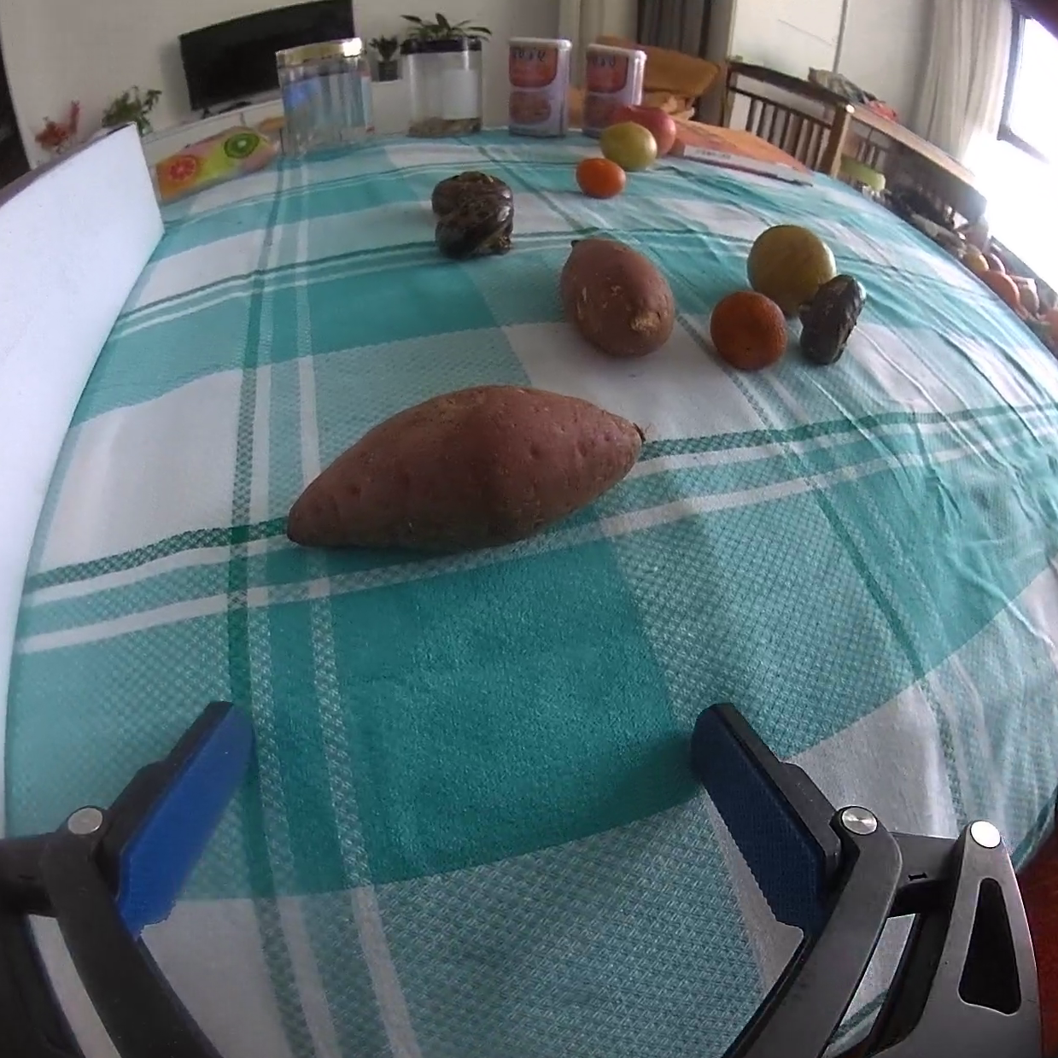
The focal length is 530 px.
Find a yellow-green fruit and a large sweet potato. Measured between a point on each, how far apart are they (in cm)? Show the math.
Yellow-green fruit: at (791, 263), depth ≈ 18.8 cm
Large sweet potato: at (467, 480), depth ≈ 11.5 cm
Offset in the image plane ≈ 19.7 cm
Depth offset = 18.8 - 11.5 = 7.3 cm
Straight-line distance = √(offset in the image plane² + depth offset²) = √(19.7² + 7.3²) = 21.0 cm
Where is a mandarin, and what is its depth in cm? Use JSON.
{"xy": [749, 328], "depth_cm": 16.6}
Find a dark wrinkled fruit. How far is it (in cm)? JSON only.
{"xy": [830, 318], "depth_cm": 17.0}
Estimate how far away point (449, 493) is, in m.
0.117
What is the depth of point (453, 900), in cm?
8.9
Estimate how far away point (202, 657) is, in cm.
11.8
